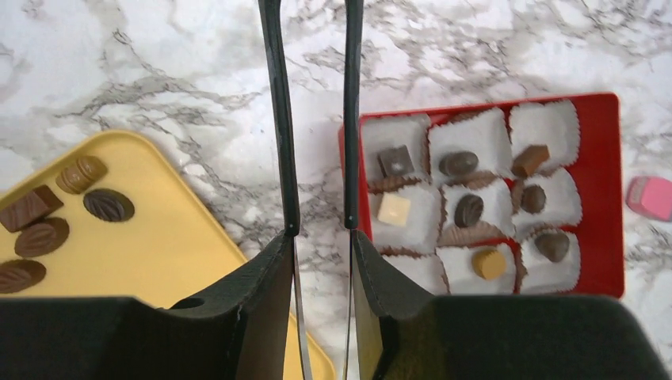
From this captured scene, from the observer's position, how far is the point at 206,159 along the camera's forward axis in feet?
0.965

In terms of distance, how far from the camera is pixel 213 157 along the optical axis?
0.969ft

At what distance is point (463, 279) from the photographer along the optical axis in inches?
13.84

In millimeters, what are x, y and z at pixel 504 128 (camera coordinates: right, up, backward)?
(160, 64, -332)

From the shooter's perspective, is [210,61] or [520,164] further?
[520,164]

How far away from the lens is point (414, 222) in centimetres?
33.1

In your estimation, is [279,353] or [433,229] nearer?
[279,353]

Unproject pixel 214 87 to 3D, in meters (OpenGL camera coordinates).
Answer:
(-0.106, 0.091, -0.291)

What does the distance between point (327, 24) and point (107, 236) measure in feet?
0.859

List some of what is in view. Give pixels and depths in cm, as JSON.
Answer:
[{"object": "small pink block", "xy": [654, 198], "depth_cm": 37.9}]

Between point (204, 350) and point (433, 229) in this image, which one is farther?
point (433, 229)

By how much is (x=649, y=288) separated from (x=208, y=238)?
20.07 inches

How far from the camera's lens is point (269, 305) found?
0.275ft

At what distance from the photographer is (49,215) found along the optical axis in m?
0.269

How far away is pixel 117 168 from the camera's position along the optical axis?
0.278m

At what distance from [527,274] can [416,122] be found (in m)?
0.186

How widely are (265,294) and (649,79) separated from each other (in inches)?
19.96

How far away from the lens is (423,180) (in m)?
0.317
